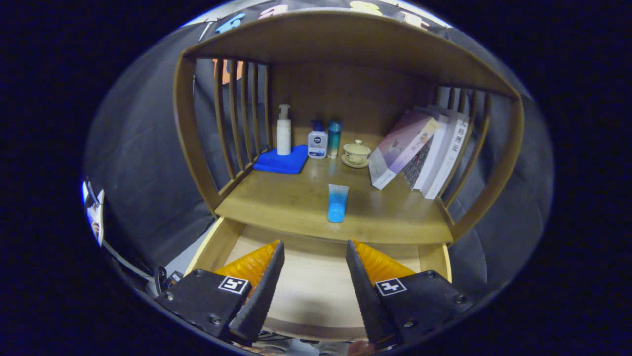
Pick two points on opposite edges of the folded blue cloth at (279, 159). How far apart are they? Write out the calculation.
Physical size ≈ 14.2 cm
Endpoints: (257, 159), (306, 159)
Apparent size = 306 − 257 = 49 px
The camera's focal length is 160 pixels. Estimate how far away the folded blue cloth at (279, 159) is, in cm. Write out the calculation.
Depth = focal length × physical size ÷ apparent size = 160 × 14.2 ÷ 49 = 46.4 cm
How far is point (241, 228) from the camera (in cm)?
36.0
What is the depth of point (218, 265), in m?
0.25
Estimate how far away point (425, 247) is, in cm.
30.3
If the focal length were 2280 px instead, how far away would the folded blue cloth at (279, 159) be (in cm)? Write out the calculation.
Depth = focal length × physical size ÷ apparent size = 2280 × 14.2 ÷ 49 = 660.7 cm
